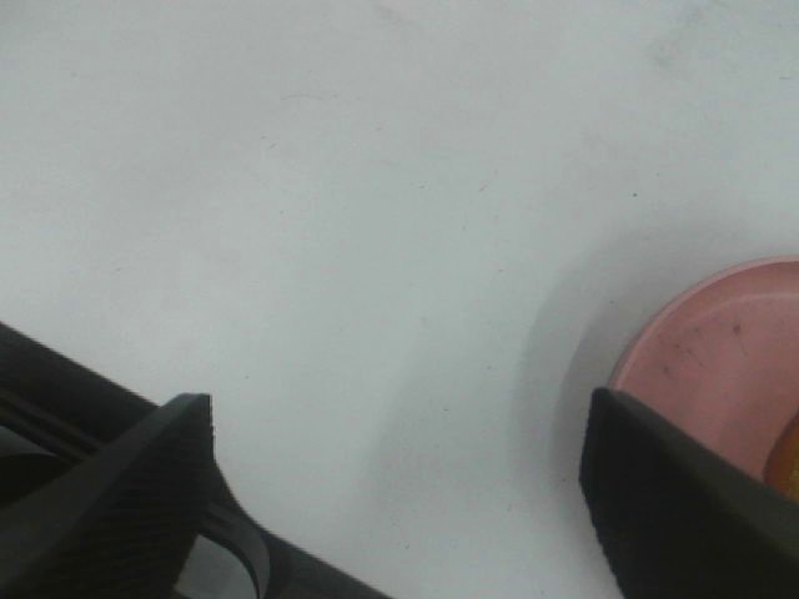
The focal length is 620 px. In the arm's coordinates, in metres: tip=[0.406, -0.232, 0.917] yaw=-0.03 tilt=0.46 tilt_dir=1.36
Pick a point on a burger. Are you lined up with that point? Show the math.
Burger: pixel (787, 464)
Where the gripper would land: (357, 375)
Gap right in the picture ≈ 0.185 m
Gap up in the picture ≈ -0.036 m
Picture right, in the arm's axes = (cos(yaw), sin(yaw)) = (cos(-0.03), sin(-0.03)) = (1.000, -0.030)
Picture up, in the arm's axes = (-sin(yaw), cos(yaw)) = (0.030, 1.000)
Move = gap right × picture right + gap up × picture up = 0.185 × (1.000, -0.030) + (-0.036) × (0.030, 1.000) = (0.184, -0.042) m
Target = tip + move = (0.406, -0.232) + (0.184, -0.042) = (0.590, -0.274) m
Distance to move = √(0.184² + (-0.042)²) = 0.189 m
Lined up (within 0.02 m)? 0.189 ≥ 0.02, so no
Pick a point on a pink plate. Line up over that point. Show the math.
Pink plate: pixel (712, 362)
Where the gripper would land: (357, 375)
Gap right in the picture ≈ 0.167 m
Gap up in the picture ≈ 0.007 m
Picture right, in the arm's axes = (cos(yaw), sin(yaw)) = (cos(-0.03), sin(-0.03)) = (1.000, -0.030)
Picture up, in the arm's axes = (-sin(yaw), cos(yaw)) = (0.030, 1.000)
Move = gap right × picture right + gap up × picture up = 0.167 × (1.000, -0.030) + 0.007 × (0.030, 1.000) = (0.167, 0.002) m
Target = tip + move = (0.406, -0.232) + (0.167, 0.002) = (0.573, -0.230) m
Distance to move = √(0.167² + 0.002²) = 0.167 m
Lined up before moving (within 0.02 m)? 0.167 ≥ 0.02, so no
